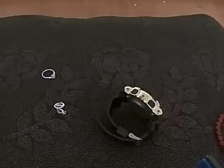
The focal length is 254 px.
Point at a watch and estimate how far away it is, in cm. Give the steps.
Location: (131, 116)
Endpoints: (119, 140), (147, 93)
Size in the image = sqrt((147 - 119)^2 + (140 - 93)^2) = 55 px
Physical size ≈ 6.1 cm
Distance = focal length * physical size / size in the image = 254 * 6.1 / 55 = 28.2 cm
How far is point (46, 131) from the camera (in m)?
0.301
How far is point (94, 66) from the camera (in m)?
0.378
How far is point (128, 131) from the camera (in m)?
0.281
